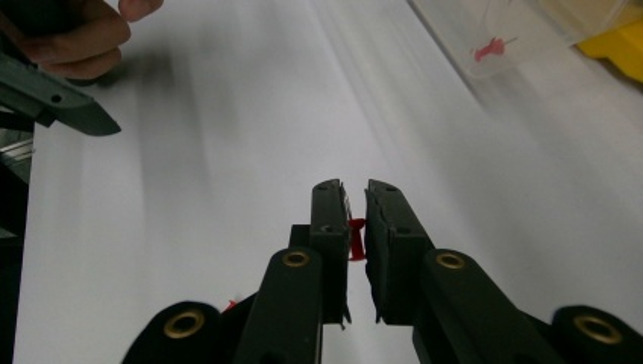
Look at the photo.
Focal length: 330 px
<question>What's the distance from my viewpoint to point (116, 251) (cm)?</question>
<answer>18.5 cm.</answer>
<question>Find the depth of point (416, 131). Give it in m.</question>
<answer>0.189 m.</answer>
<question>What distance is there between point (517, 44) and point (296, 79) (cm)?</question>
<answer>14.2 cm.</answer>
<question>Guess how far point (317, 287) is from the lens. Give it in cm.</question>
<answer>6.0 cm.</answer>
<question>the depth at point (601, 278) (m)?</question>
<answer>0.143 m.</answer>
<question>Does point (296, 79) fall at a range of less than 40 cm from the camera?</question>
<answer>Yep.</answer>
